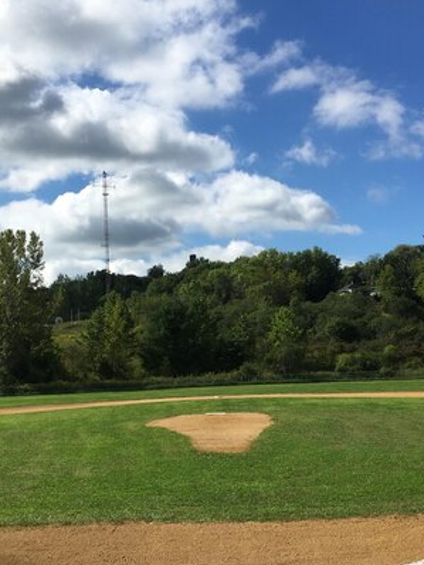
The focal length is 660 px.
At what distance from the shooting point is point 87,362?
2093 inches

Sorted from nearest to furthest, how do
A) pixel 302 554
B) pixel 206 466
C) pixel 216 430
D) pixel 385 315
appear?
pixel 302 554 < pixel 206 466 < pixel 216 430 < pixel 385 315

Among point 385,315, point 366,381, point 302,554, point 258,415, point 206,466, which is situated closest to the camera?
point 302,554

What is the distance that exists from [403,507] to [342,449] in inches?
172

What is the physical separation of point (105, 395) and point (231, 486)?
89.1 feet

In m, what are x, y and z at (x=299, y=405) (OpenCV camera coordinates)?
(3.23, 4.52, 24.00)

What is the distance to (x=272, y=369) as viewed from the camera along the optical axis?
52.5m

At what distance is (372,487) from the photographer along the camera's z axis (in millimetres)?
10708

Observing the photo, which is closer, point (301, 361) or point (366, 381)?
point (366, 381)

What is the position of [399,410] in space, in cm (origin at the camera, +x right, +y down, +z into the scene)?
(609, 419, 2133)

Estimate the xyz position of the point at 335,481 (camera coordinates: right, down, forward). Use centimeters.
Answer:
(213, 343, 1115)

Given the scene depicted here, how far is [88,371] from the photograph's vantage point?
52.6 meters

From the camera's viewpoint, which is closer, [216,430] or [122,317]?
[216,430]

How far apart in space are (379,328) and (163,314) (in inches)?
989

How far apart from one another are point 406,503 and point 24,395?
113 ft

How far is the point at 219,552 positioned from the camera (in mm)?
7730

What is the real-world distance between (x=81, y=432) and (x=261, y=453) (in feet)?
20.8

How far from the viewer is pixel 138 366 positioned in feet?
178

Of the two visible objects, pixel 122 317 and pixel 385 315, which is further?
pixel 385 315

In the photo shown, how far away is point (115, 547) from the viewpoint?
26.4 ft

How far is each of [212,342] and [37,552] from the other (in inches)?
1984

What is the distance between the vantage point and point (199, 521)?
29.7ft

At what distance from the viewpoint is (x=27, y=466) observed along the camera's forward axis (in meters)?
13.3
